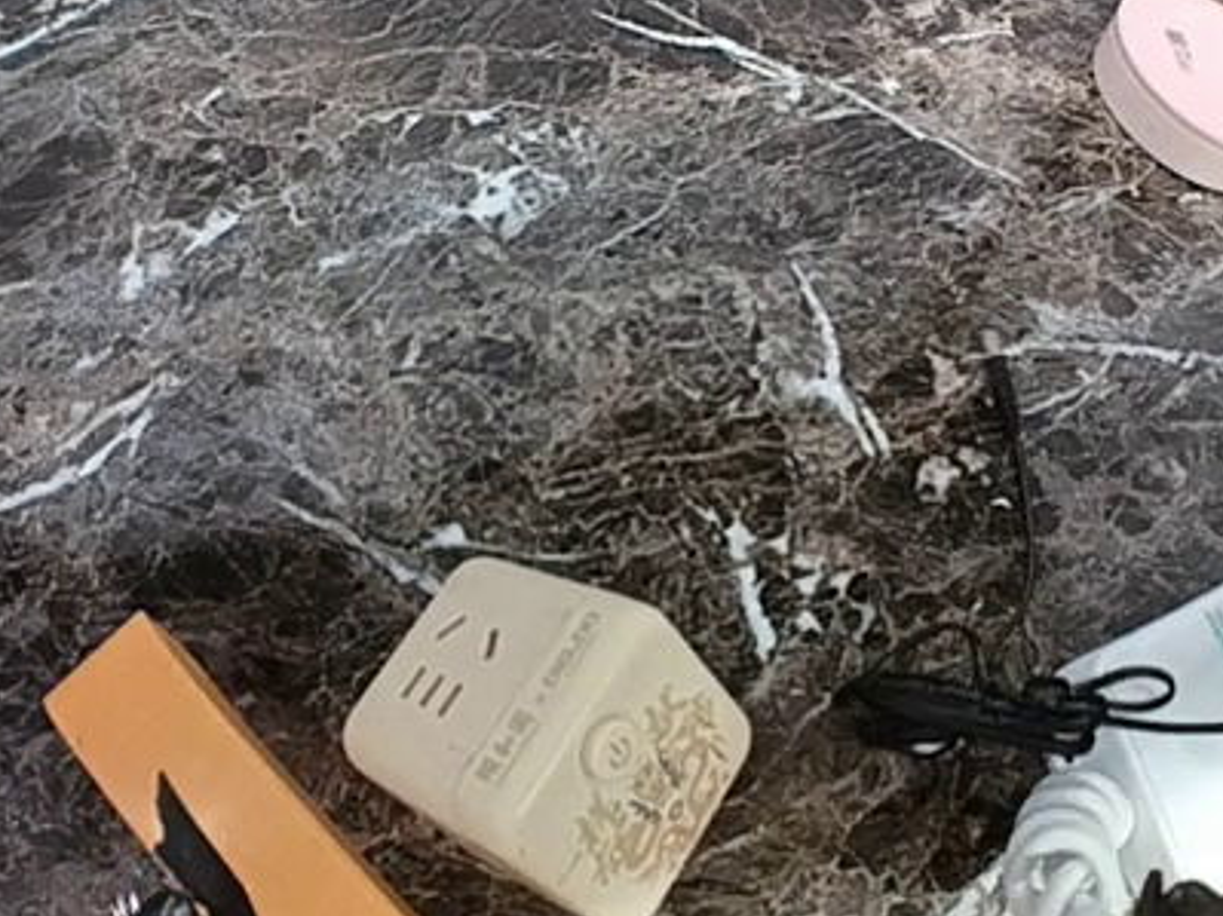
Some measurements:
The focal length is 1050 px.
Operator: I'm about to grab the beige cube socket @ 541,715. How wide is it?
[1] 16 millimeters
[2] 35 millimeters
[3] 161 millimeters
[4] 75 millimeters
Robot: 4
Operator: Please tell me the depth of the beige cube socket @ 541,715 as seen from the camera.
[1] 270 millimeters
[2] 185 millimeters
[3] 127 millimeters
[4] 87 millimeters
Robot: 2
